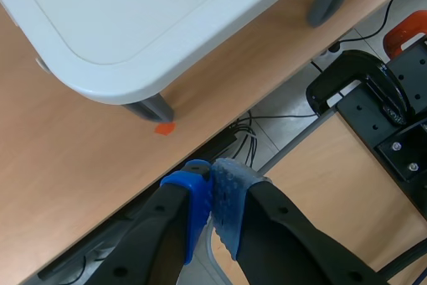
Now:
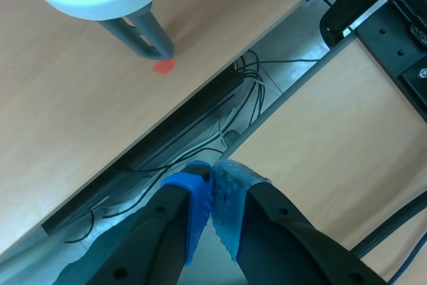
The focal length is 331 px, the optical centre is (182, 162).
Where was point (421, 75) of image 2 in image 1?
[394, 147]
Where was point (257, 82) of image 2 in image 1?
[249, 135]
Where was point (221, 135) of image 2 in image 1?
hidden
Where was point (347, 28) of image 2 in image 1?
[330, 99]
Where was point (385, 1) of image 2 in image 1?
[360, 82]
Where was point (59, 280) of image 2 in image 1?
out of view
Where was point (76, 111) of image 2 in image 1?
[81, 165]
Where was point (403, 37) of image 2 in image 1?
[377, 113]
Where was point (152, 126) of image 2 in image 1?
[152, 182]
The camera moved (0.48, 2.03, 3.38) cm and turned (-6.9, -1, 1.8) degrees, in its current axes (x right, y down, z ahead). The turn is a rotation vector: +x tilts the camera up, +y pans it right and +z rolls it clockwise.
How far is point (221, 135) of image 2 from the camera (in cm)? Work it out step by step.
Same point in image 1: hidden, so can't triangulate
Estimated depth ~ 110.3 cm
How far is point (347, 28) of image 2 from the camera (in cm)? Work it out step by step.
Same point in image 1: (330, 99)
Lens distortion: small
With the camera's turn undone = (330, 99) rotated by (6.9, 1, -1.8) degrees = (339, 51)
Parallax in y = 51 - 28 = 23 px
Pixels from centre = 51 - 162 = -111 px
Depth = (focal length * move down - pixels from centre * move ahead) / parallax = (331 * 2.03 - (-111) * 3.38) / 23 = (671.93 - (-375.18)) / 23 = 1047.11 / 23 = 45.5 cm
